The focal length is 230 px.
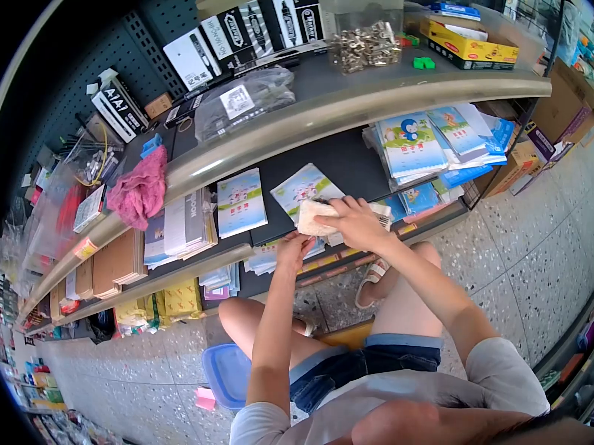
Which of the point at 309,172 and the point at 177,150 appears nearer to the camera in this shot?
the point at 177,150

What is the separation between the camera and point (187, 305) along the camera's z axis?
0.957m

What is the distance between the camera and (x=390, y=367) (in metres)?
0.421

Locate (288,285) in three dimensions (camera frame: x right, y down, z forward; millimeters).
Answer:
(-20, 131, 466)

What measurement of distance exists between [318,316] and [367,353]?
55.5 cm

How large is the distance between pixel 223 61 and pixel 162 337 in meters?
1.437

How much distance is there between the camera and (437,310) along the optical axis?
320 millimetres

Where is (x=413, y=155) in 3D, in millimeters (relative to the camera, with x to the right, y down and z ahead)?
(297, -175, 514)

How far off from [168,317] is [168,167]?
3.166ft

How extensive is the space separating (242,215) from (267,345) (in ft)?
1.163

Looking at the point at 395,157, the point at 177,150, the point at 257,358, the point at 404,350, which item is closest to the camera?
the point at 177,150

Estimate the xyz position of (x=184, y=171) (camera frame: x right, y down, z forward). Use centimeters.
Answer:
(-16.4, -7.4, 29.5)

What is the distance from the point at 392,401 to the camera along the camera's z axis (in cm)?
21.5

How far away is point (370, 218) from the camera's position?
0.416m

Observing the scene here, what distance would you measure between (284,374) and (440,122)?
0.758 meters

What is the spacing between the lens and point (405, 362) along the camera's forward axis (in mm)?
427

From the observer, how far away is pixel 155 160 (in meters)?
0.267

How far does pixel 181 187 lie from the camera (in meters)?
0.306

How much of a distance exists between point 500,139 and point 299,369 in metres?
0.924

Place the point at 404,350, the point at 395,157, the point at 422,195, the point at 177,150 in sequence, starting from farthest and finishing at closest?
the point at 422,195, the point at 395,157, the point at 404,350, the point at 177,150

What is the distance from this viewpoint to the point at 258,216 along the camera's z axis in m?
0.602

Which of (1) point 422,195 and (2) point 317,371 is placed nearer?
(2) point 317,371

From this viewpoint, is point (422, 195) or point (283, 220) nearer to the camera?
point (283, 220)
